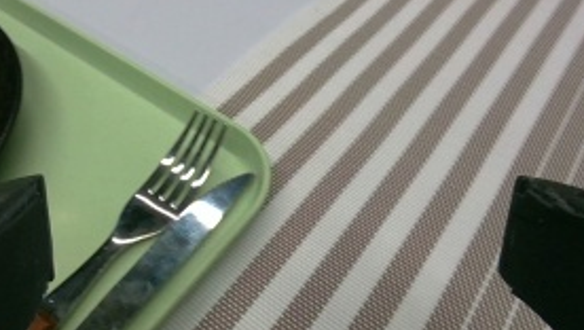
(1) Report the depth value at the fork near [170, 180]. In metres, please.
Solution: 0.202 m
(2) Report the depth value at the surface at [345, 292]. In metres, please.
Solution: 0.188 m
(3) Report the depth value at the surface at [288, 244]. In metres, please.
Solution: 0.197 m
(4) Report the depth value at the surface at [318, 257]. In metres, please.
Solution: 0.195 m
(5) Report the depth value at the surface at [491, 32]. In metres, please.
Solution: 0.307 m
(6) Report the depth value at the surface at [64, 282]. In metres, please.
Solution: 0.167 m
